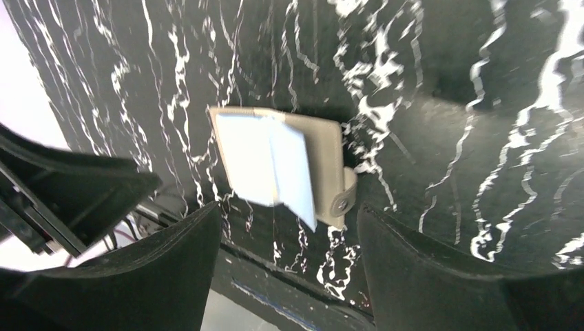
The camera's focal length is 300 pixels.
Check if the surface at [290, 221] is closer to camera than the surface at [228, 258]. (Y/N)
Y.
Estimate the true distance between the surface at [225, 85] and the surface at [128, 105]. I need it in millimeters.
It comes to 196 mm.
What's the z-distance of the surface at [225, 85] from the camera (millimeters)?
301 mm or so.
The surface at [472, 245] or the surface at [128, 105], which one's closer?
The surface at [472, 245] is closer to the camera.
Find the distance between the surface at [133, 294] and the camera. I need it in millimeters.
Around 65 mm.
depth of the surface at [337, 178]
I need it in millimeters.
Its depth is about 252 mm.
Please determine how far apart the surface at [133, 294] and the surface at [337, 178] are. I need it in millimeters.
Looks like 201 mm.
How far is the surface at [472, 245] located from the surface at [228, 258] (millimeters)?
My estimate is 347 mm.
